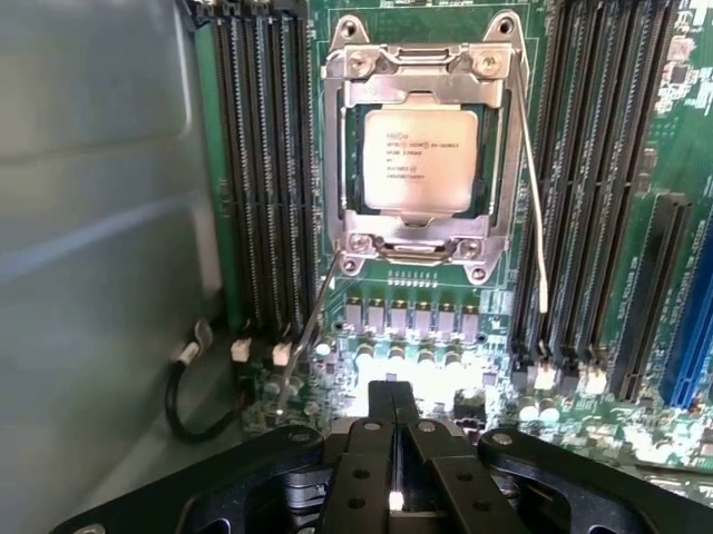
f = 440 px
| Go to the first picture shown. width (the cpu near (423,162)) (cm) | 4 |
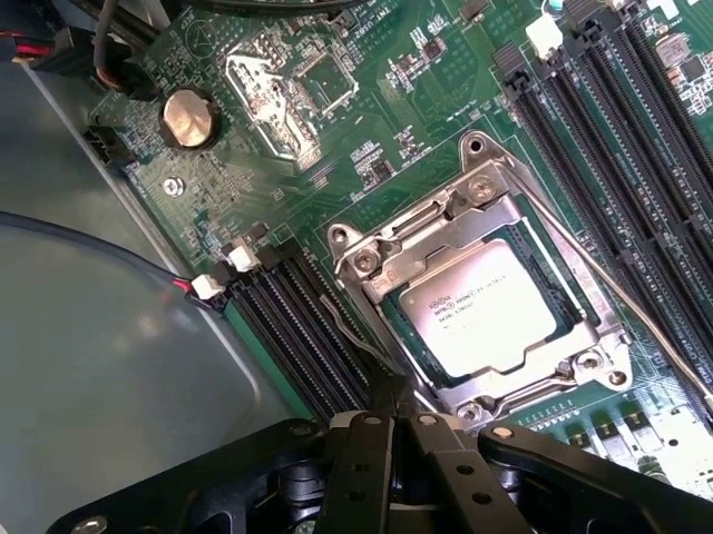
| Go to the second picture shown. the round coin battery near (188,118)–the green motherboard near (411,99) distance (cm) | 8 |
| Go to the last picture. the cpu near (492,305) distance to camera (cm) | 15 |
